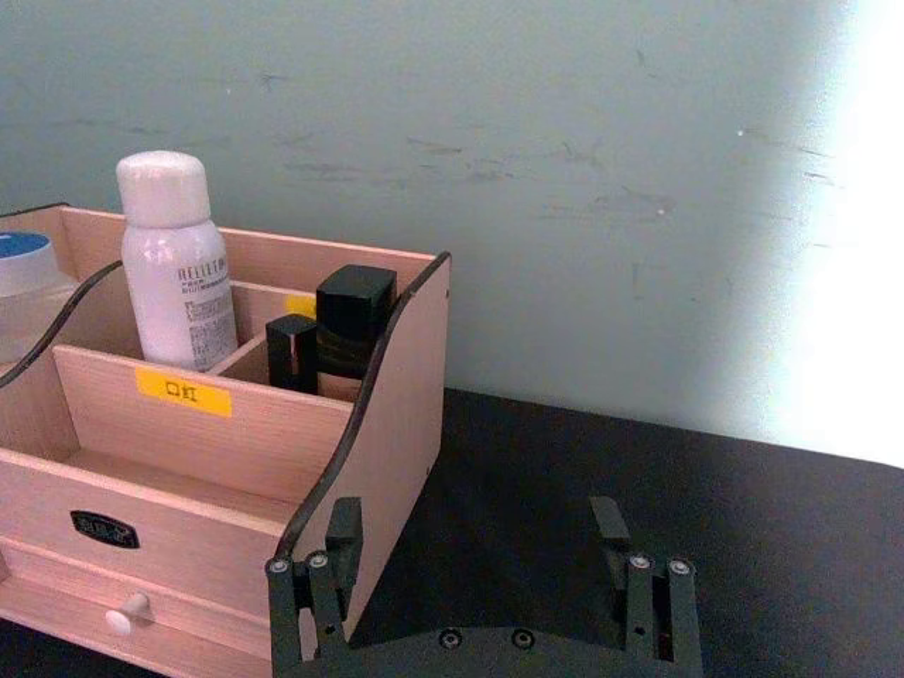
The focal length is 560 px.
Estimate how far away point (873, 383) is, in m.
0.38
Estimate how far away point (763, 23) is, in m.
0.31
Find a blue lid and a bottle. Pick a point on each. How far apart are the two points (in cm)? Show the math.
Blue lid: at (30, 246), depth ≈ 28.8 cm
Bottle: at (174, 247), depth ≈ 24.1 cm
Difference across the image ≈ 9.9 cm
Depth difference = 28.8 − 24.1 = 4.7 cm
Straight-line distance = √(difference across the image² + depth difference²) = √(9.9² + 4.7²) = 11.0 cm
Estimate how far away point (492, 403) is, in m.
0.43
